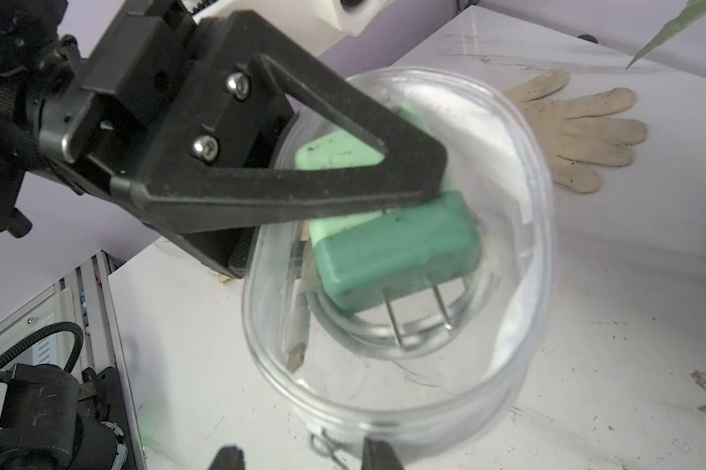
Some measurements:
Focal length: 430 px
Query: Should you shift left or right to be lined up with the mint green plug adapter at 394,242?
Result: right
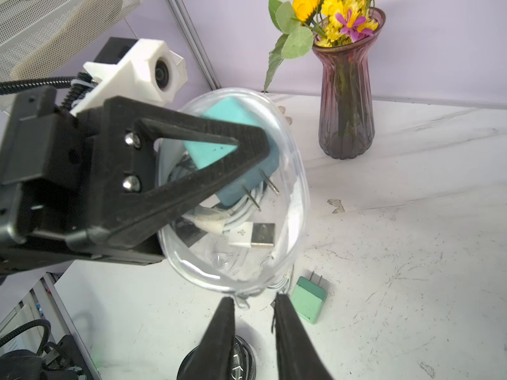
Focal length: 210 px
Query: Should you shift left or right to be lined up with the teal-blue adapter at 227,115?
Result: left
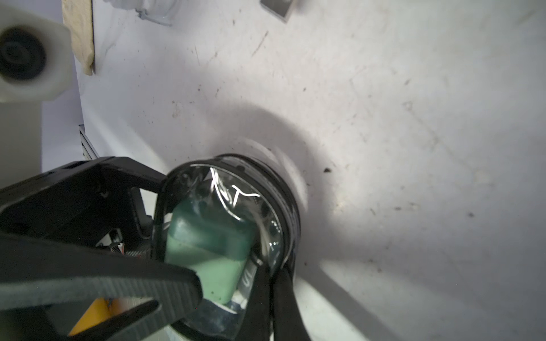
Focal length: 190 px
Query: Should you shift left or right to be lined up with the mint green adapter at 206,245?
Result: left
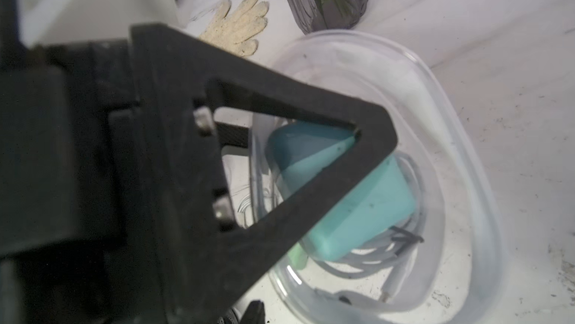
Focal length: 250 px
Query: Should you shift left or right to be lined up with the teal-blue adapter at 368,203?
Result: right
